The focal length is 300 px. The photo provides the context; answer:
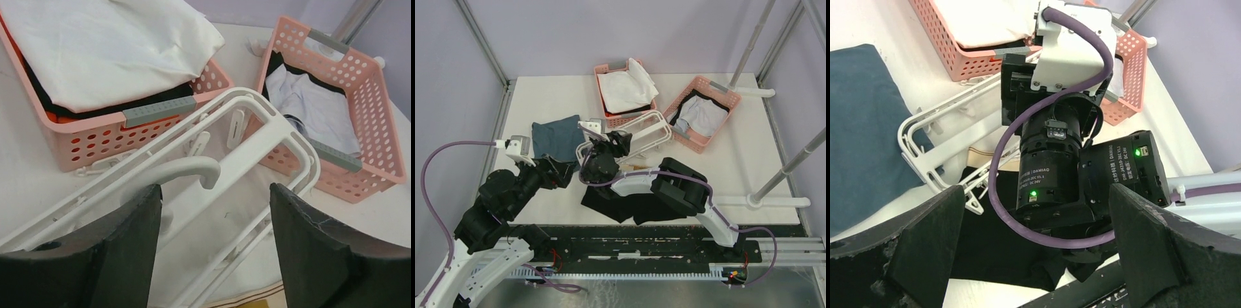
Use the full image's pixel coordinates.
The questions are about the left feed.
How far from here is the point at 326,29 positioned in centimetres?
72.4

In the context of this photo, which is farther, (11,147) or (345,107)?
(345,107)

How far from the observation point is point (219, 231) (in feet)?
1.078

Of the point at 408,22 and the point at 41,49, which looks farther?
the point at 408,22

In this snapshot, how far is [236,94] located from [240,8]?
347mm

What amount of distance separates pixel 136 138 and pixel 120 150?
24 mm

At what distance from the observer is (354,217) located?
40.3cm

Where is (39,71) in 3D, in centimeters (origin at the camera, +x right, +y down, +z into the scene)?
(-16.2, -8.1, 29.4)

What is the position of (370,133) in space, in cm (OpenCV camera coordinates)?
(26.4, -3.3, 45.9)

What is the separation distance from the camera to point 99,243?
76 millimetres

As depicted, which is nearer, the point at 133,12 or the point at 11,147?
the point at 11,147

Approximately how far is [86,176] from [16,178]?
63 mm

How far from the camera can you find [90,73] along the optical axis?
313mm

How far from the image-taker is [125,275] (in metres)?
0.091

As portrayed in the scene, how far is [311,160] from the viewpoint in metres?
0.309

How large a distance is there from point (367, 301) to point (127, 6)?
45.3cm

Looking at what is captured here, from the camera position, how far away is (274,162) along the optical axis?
38.4 cm

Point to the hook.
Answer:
[184, 169]
